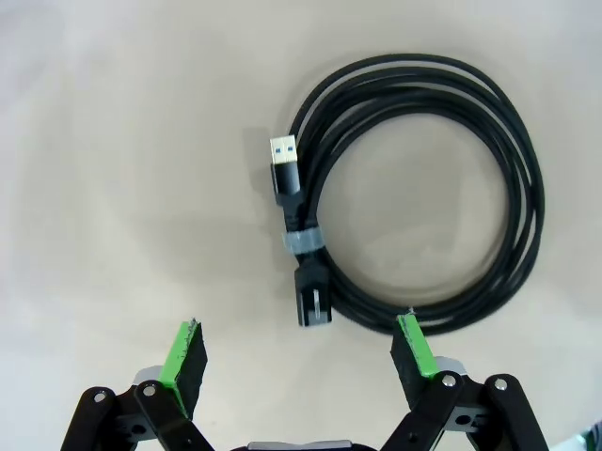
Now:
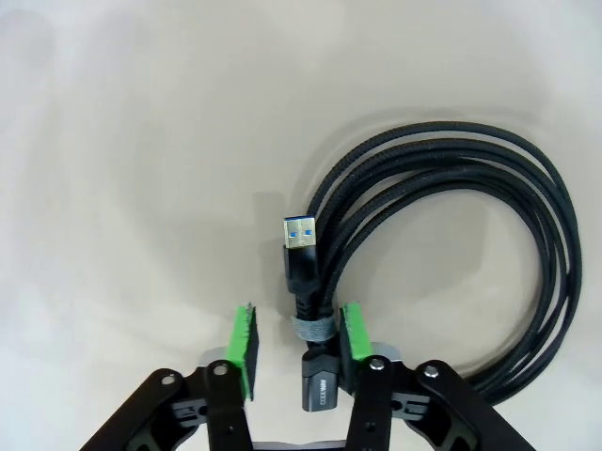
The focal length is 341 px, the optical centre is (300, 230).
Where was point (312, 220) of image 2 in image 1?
[293, 138]
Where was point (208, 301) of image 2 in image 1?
[204, 231]
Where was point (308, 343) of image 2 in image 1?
[298, 257]
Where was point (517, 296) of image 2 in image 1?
[488, 214]
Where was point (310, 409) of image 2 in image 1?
[304, 324]
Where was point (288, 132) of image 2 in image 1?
[269, 77]
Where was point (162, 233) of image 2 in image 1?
[162, 172]
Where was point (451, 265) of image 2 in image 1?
[420, 183]
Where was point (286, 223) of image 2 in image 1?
[271, 141]
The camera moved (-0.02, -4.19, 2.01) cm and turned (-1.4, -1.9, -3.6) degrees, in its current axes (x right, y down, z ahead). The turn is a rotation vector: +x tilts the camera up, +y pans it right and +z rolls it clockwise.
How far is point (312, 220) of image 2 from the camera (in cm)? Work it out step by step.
Same point in image 1: (293, 138)
Lens distortion: small
Without the rotation = (293, 138) rotated by (1.4, 1.9, 3.6) degrees = (310, 129)
Parallax in y = 129 − 220 = -91 px
Pixels from centre = 129 − 230 = -101 px
Depth = (focal length × move down − pixels from centre × move ahead) / parallax = (341 × (-4.19) − (-101) × 2.01) / (-91) = (-1428.79 − (-203.01)) / (-91) = -1225.78 / (-91) = 13.5 cm
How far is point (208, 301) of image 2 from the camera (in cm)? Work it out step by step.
Same point in image 1: (204, 231)
Lens distortion: small
Without the rotation = (204, 231) rotated by (1.4, 1.9, 3.6) degrees = (216, 217)
Parallax in y = 217 − 301 = -84 px
Pixels from centre = 217 − 230 = -13 px
Depth = (focal length × move down − pixels from centre × move ahead) / parallax = (341 × (-4.19) − (-13) × 2.01) / (-84) = (-1428.79 − (-26.13)) / (-84) = -1402.66 / (-84) = 16.7 cm
